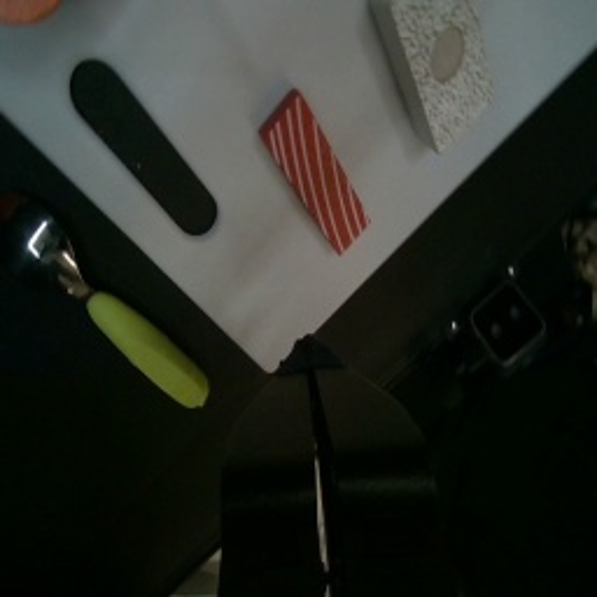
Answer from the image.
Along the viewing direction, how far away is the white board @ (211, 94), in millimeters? 161 millimeters or so.
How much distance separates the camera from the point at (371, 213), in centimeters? Depth: 22.0 centimeters.
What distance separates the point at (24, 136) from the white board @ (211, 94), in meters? Somewhere around 0.076 meters.
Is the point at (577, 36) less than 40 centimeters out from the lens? Yep.
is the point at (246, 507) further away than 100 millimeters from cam Nope.
